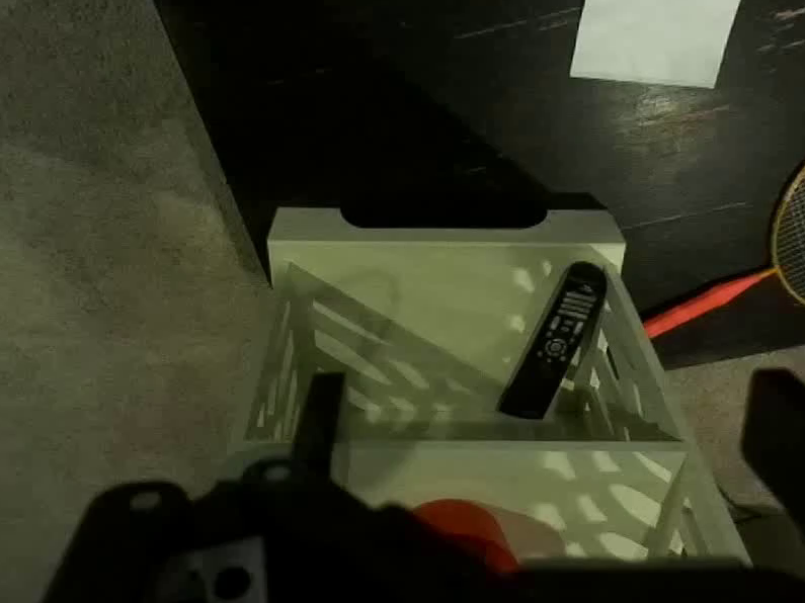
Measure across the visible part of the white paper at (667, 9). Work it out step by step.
Real size ≈ 16.6 cm
Opposite edges: (584, 2), (735, 15)
Apparent size = √((735 - 584)² + (15 - 2)²) = 152 px
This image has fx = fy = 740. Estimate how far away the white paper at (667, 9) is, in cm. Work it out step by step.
Depth = focal length × real size / apparent size = 740 × 16.6 / 152 = 80.8 cm
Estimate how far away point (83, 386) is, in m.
1.67
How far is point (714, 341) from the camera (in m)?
1.07
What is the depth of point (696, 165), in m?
0.91
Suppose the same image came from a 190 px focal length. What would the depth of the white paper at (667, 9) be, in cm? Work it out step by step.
Depth = focal length × real size / apparent size = 190 × 16.6 / 152 = 20.8 cm
